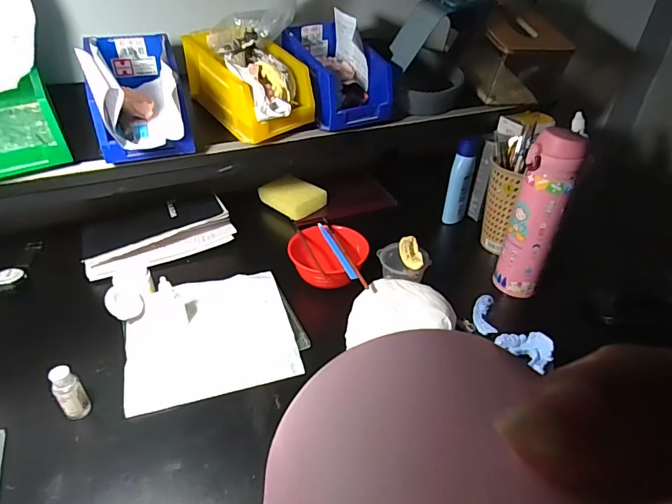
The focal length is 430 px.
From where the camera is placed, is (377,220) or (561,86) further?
(561,86)

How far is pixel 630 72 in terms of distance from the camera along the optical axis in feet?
2.975

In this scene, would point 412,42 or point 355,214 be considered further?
point 355,214

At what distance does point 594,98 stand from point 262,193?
30.78 inches

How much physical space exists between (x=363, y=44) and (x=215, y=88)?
0.215 metres

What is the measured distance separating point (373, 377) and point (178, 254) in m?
0.605

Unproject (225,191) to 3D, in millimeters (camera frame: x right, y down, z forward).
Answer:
(-191, -104, 740)

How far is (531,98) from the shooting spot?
0.716m

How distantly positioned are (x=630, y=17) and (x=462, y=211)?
0.574 m

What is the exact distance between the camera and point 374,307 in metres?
0.525

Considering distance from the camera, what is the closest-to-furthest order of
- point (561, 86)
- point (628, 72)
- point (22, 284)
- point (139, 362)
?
point (139, 362)
point (22, 284)
point (628, 72)
point (561, 86)

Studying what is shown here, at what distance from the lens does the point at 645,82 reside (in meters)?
0.952

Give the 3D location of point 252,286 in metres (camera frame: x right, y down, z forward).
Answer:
(-0.115, 0.047, 0.587)

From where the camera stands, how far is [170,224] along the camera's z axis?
2.167 feet

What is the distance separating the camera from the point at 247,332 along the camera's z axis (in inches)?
20.84

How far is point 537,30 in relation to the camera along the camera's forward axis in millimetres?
679

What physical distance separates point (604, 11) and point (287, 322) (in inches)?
36.71

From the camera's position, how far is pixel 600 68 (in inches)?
37.13

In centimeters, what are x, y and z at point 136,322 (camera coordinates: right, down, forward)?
(-24.6, 8.6, 52.9)

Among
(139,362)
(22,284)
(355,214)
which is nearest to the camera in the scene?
(139,362)

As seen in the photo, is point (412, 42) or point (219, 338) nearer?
point (219, 338)

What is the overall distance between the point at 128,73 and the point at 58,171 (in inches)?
6.65

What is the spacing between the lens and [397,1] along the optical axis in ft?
2.498
